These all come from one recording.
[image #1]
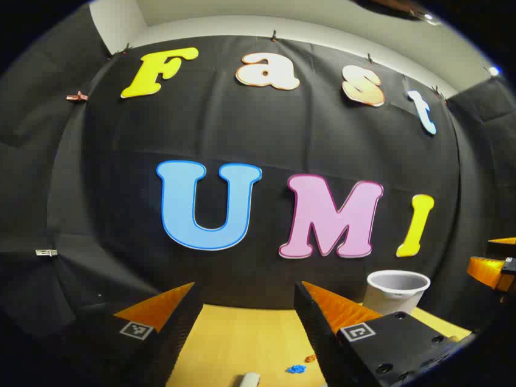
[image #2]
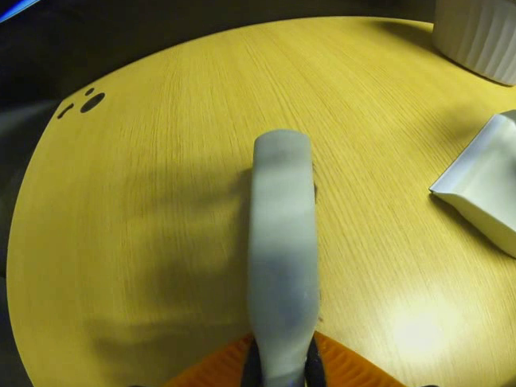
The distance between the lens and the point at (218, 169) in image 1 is 0.57 m.
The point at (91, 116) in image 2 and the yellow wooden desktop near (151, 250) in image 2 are 0.31 m apart.
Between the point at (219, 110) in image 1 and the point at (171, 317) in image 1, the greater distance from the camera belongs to the point at (219, 110) in image 1.
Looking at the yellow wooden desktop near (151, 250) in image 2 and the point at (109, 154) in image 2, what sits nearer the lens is the yellow wooden desktop near (151, 250) in image 2.
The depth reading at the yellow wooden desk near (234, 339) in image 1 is 0.45 m.
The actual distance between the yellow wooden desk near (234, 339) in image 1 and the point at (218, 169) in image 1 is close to 0.63 m.
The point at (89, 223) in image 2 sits 0.23 m from the camera.
